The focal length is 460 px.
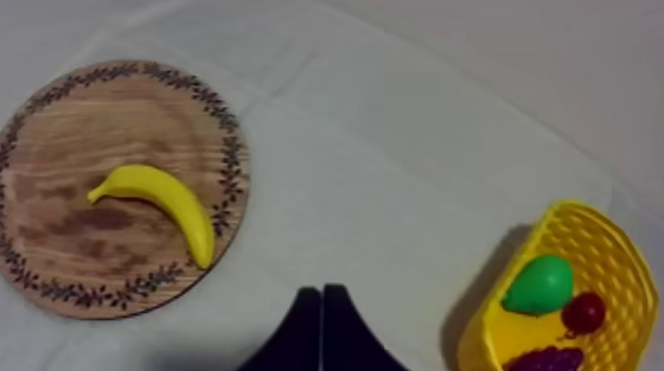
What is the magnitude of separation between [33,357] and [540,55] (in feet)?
2.155

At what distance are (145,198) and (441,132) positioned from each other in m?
0.343

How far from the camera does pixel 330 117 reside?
0.518 metres

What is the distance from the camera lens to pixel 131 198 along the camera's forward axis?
0.428 m

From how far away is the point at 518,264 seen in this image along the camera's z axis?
364 millimetres

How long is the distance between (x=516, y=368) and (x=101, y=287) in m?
0.405

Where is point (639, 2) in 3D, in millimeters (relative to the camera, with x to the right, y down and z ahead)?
(351, -212, 413)

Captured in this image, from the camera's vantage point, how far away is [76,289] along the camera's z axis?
37.0 cm

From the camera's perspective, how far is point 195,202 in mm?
405

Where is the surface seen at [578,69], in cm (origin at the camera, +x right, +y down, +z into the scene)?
(31.1, -14.9, 51.2)

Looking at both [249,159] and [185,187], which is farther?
[249,159]

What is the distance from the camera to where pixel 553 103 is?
56.5cm

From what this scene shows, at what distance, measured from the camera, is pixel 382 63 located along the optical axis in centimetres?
57.2

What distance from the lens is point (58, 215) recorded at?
40.4 centimetres

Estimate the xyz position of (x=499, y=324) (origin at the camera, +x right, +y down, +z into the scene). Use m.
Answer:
(0.174, 0.144, 0.441)

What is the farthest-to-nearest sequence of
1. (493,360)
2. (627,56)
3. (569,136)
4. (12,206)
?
(569,136), (627,56), (12,206), (493,360)

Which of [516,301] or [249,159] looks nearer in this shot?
[516,301]

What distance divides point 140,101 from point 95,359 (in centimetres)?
27.9

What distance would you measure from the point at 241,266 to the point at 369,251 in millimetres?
126

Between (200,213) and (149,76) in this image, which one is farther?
(149,76)

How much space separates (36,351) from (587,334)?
565 millimetres

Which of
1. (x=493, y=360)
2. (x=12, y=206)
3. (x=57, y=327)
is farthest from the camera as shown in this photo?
(x=12, y=206)

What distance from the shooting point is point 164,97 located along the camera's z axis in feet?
1.582
